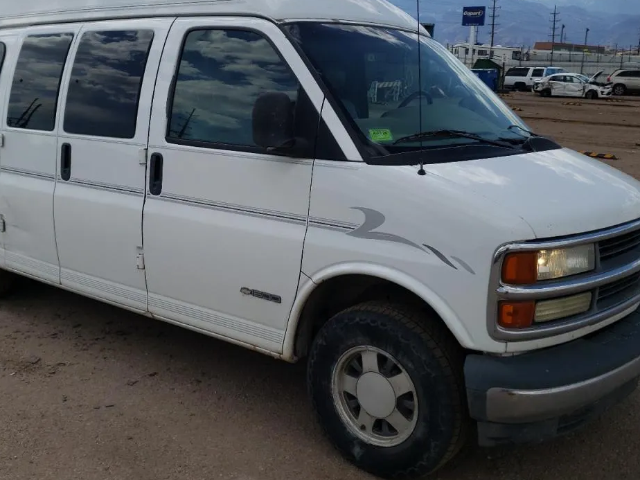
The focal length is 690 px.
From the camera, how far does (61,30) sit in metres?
4.73

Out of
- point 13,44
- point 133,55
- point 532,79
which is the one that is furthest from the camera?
point 532,79

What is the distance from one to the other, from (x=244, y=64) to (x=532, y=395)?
2213 millimetres

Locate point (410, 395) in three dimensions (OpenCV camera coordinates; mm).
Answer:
(426, 731, 3346)

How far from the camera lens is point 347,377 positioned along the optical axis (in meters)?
3.53

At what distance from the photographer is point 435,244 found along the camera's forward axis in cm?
307

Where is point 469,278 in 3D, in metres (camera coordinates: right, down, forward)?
(0.64, 0.16, 2.99)

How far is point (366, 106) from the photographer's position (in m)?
3.54

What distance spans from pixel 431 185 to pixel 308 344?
1.18 meters

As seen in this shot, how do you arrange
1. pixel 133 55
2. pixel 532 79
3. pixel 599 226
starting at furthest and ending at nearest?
pixel 532 79, pixel 133 55, pixel 599 226

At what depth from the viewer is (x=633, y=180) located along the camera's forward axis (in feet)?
13.0

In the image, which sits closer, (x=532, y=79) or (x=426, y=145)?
(x=426, y=145)

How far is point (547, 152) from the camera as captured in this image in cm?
380

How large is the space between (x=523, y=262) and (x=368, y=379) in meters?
0.97

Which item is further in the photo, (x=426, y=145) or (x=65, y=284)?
(x=65, y=284)

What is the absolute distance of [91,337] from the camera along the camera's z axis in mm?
5139

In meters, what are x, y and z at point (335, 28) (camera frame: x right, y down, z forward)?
(0.09, -1.16, 3.78)

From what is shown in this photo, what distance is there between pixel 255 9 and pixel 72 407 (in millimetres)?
2523

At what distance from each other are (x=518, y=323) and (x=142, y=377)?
100 inches

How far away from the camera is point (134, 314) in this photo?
560cm

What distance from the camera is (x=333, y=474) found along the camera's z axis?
3.53 m

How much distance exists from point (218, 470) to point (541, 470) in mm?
1642

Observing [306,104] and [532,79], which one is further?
[532,79]
